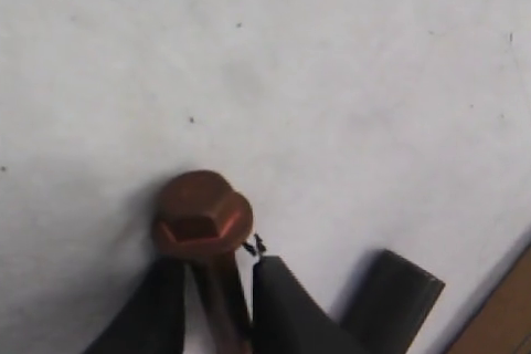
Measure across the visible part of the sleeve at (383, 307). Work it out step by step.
Real size ≈ 2.0 cm
Edge pixels: (354, 290), (420, 328)
Apparent size = sqrt((420 - 354)^2 + (328 - 290)^2) = 76 px
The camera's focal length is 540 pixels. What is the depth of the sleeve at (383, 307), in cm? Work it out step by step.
Depth = focal length * real size / apparent size = 540 * 2.0 / 76 = 14.2 cm
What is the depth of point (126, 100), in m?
0.11
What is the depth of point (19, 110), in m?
0.10
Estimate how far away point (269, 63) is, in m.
0.12
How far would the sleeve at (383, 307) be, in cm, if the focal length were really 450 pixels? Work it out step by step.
Depth = focal length * real size / apparent size = 450 * 2.0 / 76 = 11.8 cm
